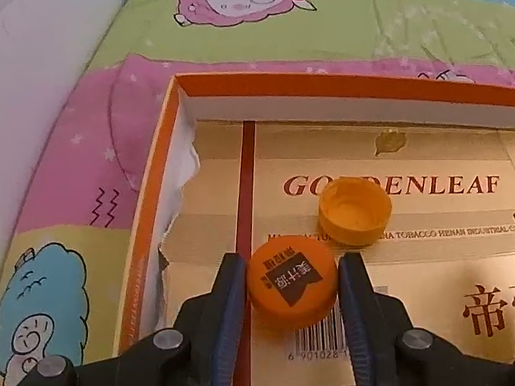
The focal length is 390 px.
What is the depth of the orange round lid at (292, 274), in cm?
12.4
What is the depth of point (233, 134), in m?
0.201
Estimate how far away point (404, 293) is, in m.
0.146
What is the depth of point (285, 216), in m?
0.168
